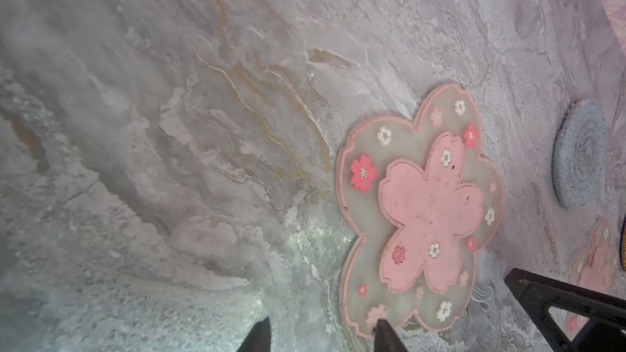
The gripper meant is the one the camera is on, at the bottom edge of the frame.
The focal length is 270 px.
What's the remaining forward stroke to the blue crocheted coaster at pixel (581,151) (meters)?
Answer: Approximately 0.182 meters.
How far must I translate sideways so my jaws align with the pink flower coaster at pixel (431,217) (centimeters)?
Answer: Looks like 7.2 centimeters right.
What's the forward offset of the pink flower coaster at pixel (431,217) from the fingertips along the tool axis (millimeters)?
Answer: Around 83 millimeters to go.
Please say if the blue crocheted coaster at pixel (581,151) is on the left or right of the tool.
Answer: Right, as far as I can tell.
